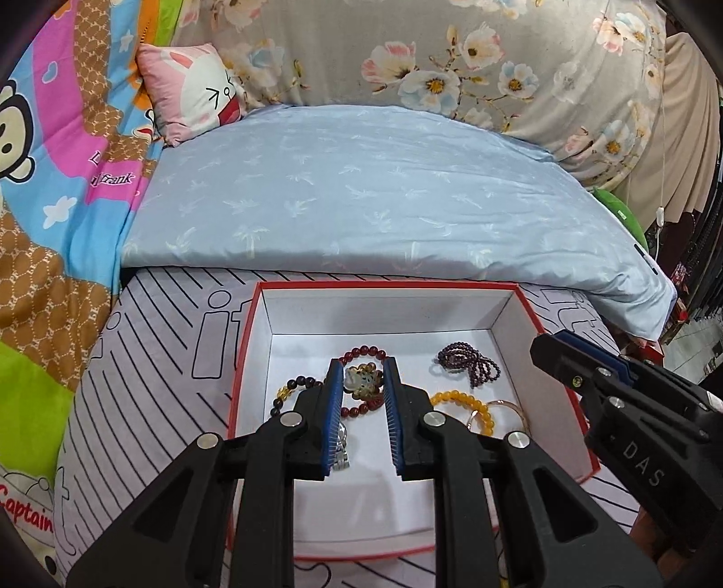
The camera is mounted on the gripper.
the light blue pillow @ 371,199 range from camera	368 mm.
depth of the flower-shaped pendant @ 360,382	128 mm.
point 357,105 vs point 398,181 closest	Point 398,181.
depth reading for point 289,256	278 mm.
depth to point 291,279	293 mm.
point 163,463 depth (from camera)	142 mm.
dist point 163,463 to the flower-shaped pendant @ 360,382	174 mm.
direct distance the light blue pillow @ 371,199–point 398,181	94 mm.
